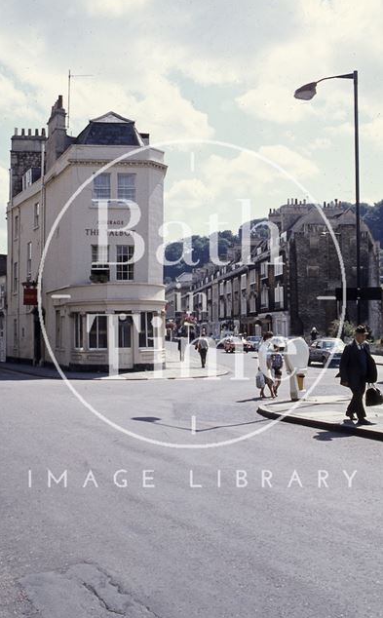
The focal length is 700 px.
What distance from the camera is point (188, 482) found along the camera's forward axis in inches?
339

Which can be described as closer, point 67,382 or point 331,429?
point 331,429

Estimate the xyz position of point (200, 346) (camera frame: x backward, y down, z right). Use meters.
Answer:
(-38.00, 2.04, 0.48)

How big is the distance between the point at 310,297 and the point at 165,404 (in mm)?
48735

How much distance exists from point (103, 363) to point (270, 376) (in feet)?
52.2

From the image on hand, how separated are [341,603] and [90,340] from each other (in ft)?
99.8

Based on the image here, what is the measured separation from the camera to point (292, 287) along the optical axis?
2621 inches

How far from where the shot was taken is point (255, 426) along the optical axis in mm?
14129

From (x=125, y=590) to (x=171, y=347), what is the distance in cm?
6434

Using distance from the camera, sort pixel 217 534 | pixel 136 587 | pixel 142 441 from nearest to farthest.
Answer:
pixel 136 587 → pixel 217 534 → pixel 142 441

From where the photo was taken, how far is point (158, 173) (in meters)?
35.8

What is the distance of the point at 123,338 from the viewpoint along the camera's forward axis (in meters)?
34.3

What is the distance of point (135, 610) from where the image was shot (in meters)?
4.66

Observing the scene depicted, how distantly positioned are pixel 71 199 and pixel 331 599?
32389 mm

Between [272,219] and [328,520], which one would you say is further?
[272,219]

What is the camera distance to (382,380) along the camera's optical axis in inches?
1038

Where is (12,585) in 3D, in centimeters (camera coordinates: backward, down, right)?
(-517, 204, -133)

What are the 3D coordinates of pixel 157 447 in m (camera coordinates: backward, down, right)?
(-11.30, 2.25, -0.55)

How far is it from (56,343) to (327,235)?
1336 inches

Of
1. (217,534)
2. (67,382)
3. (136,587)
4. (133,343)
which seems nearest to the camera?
(136,587)

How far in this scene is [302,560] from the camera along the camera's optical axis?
5.60 m

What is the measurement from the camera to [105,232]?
3499 centimetres
